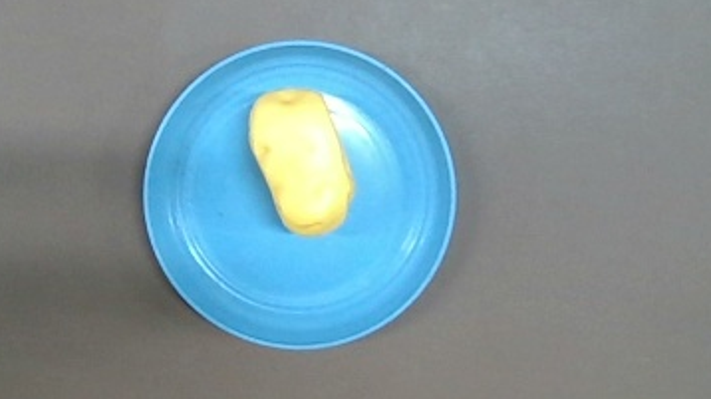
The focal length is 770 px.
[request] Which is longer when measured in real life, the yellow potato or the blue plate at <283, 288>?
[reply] The blue plate.
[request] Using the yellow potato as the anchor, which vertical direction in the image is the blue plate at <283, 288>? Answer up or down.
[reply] Down.
